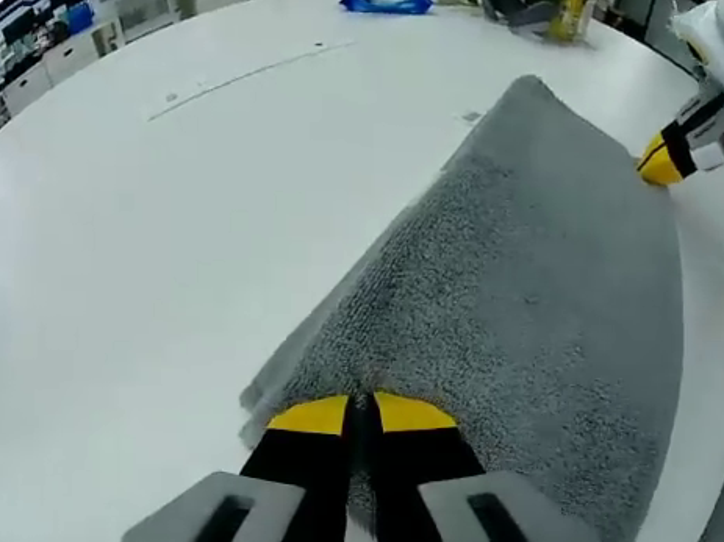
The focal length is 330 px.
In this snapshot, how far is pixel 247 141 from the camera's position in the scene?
23.4 centimetres

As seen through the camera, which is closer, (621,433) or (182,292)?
(621,433)

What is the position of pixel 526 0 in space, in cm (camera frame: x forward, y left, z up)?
(45.2, -34.0, 55.7)

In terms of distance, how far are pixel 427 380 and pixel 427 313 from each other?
2.7cm

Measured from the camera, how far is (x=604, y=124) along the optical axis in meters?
0.271

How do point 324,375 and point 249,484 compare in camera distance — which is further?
point 324,375

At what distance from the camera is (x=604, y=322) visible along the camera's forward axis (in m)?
0.126

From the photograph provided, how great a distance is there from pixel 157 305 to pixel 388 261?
126 millimetres

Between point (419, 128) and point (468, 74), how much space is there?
0.149 m

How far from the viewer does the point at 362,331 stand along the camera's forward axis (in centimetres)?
12.4

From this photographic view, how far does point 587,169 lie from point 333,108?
209 millimetres

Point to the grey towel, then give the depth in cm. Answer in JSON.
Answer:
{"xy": [543, 288], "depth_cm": 13.6}

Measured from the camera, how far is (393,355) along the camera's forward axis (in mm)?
121

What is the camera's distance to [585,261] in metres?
0.144

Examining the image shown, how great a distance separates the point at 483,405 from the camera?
11.1 cm

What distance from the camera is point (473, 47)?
37.7cm

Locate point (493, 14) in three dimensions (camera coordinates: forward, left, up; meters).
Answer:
(0.488, -0.267, 0.521)

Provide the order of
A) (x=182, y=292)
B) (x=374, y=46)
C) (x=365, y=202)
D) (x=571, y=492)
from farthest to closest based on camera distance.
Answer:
1. (x=374, y=46)
2. (x=365, y=202)
3. (x=182, y=292)
4. (x=571, y=492)
